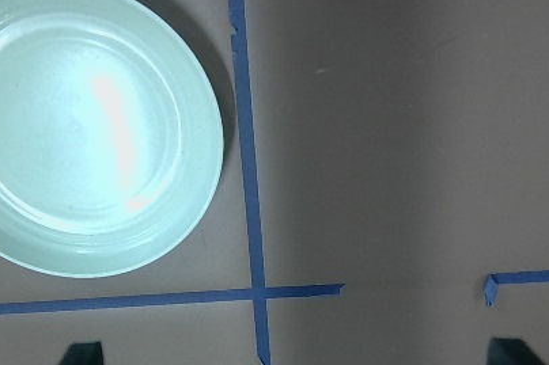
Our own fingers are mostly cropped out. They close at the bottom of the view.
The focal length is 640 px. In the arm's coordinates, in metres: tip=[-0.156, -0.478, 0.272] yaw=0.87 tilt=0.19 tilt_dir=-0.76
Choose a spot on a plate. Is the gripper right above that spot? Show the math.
Plate: pixel (64, 113)
Going straight down, the gripper lands at: (278, 98)
Error right in the picture: about -0.137 m
Error up in the picture: about -0.006 m
Picture right, in the arm's axes = (cos(yaw), sin(yaw)) = (cos(0.87), sin(0.87)) = (0.645, 0.764)
Picture up, in the arm's axes = (-sin(yaw), cos(yaw)) = (-0.764, 0.645)
Move = error right * picture right + error up * picture up = -0.137 * (0.645, 0.764) + (-0.006) * (-0.764, 0.645) = (-0.084, -0.109) m
Target = tip + move = (-0.156, -0.478) + (-0.084, -0.109) = (-0.240, -0.587) m
Length of the move = sqrt((-0.084)^2 + (-0.109)^2) = 0.138 m
Lined up (within 0.02 m)? 0.138 >= 0.02, so no
